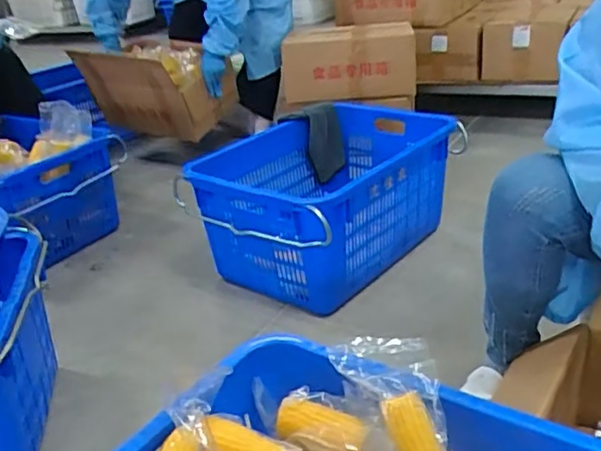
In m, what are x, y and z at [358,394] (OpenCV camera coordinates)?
(0.071, 0.206, 0.767)

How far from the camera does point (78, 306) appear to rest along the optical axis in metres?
1.456

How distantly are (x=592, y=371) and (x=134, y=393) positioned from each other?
0.871m

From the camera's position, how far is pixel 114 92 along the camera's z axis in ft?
6.594

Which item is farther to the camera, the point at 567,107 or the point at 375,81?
the point at 375,81

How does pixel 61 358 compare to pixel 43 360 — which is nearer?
pixel 43 360

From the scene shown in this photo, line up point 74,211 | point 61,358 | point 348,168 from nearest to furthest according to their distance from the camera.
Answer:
point 61,358, point 74,211, point 348,168

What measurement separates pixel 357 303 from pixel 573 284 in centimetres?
45.7

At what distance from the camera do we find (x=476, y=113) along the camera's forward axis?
7.819 ft

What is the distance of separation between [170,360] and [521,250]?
2.577 ft

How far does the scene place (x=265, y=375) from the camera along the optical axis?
2.699ft

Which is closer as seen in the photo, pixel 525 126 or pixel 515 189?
pixel 515 189

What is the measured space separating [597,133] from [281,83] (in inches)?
60.33

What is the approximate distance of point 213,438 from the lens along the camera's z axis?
0.725m

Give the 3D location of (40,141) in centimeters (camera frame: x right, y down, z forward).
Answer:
(-65.3, -21.1, 158.6)

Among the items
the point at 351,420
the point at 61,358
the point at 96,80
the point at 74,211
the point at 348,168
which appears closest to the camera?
the point at 351,420

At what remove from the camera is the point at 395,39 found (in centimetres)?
202.3

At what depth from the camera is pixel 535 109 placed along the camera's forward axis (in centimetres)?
231.6

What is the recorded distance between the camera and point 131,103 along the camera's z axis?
6.780ft

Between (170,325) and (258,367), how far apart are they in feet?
2.045

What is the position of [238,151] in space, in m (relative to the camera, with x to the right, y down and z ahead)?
(-0.157, -0.188, 1.609)

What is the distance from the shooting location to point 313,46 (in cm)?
194.6

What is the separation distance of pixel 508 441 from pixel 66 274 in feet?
3.954
